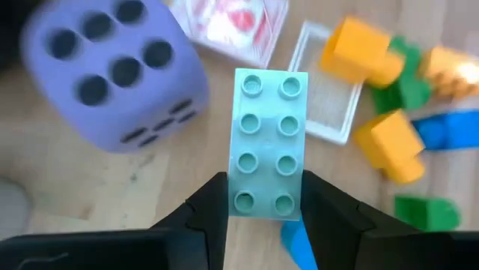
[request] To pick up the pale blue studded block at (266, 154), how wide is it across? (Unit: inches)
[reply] 1.2 inches
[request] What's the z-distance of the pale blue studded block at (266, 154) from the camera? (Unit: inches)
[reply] 3.8 inches
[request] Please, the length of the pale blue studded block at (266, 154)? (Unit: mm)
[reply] 59 millimetres
